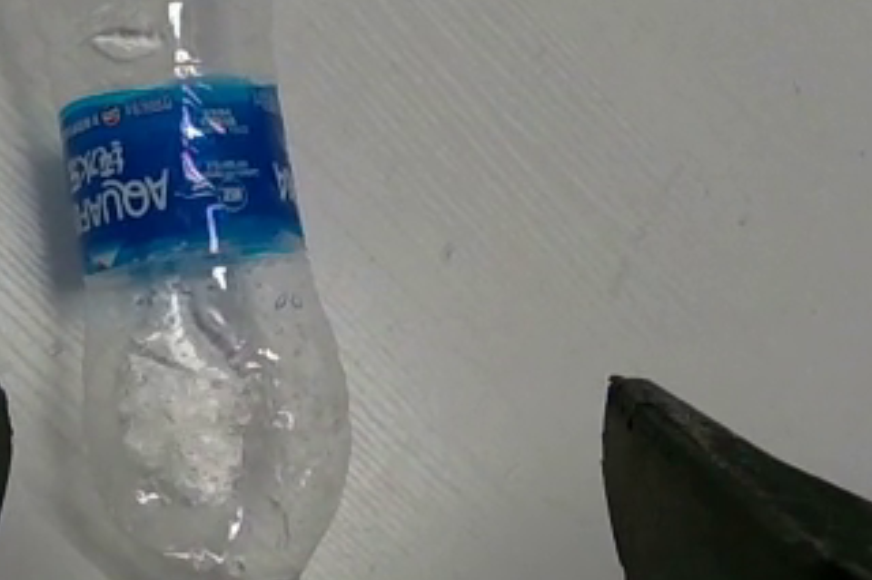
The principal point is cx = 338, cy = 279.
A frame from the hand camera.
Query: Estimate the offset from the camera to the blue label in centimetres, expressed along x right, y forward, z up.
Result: (-3.7, 24.9, 2.5)
